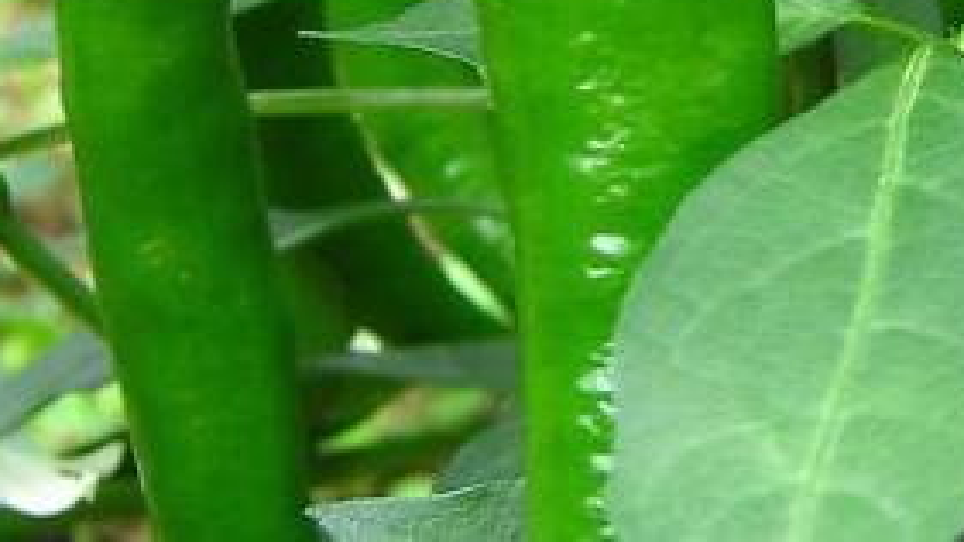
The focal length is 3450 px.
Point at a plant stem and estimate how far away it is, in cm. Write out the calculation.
Pixel: (365, 101)
Edges: (248, 101), (488, 101)
Size in the image = 488 − 248 = 240 px
True size ≈ 1.8 cm
Distance = focal length × true size / size in the image = 3450 × 1.8 / 240 = 25.9 cm
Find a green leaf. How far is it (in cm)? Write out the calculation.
Pixel: (464, 39)
Edges: (320, 32), (855, 5)
Size in the image = √((855 − 320)² + (32 − 5)²) = 536 px
True size ≈ 3.4 cm
Distance = focal length × true size / size in the image = 3450 × 3.4 / 536 = 21.9 cm
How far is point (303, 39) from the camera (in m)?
0.290
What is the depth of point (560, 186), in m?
0.203
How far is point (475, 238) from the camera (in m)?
0.305
